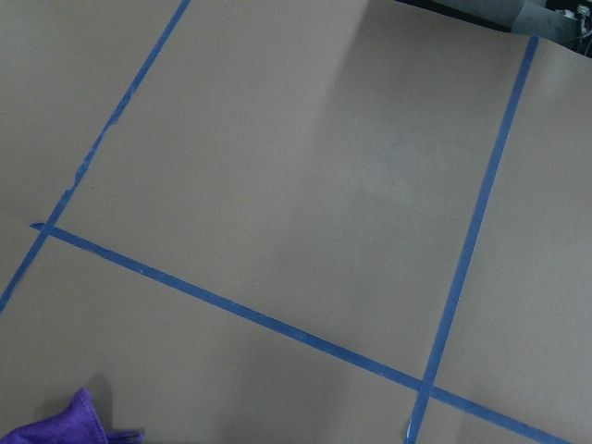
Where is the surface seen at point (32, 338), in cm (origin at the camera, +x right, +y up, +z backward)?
(-25.4, -11.3, -40.9)

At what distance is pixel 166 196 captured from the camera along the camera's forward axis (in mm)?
449

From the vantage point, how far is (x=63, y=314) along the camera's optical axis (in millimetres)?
415

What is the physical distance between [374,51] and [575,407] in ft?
1.349

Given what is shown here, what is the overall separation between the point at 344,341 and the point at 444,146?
0.230 meters

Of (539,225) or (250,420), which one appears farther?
(539,225)

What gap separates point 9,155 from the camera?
47.0cm

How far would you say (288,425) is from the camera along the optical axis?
1.239ft

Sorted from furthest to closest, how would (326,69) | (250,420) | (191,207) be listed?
(326,69)
(191,207)
(250,420)

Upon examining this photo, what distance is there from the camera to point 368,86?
0.481m

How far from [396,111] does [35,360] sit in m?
0.442

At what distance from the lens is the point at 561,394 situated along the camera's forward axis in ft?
1.239

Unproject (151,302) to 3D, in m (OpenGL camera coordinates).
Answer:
(-0.142, -0.079, -0.416)

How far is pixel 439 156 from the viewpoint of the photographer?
452 millimetres

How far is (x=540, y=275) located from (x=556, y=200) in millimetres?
82

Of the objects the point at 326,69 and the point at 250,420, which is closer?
the point at 250,420

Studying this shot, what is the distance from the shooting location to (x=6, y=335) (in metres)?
0.411

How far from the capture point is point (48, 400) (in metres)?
0.392

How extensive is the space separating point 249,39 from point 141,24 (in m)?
0.134

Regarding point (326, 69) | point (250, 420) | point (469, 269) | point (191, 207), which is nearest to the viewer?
point (250, 420)

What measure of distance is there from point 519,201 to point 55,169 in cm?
49.0

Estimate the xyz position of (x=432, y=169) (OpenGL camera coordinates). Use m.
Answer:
(0.142, 0.053, -0.448)

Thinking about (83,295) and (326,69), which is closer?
(83,295)
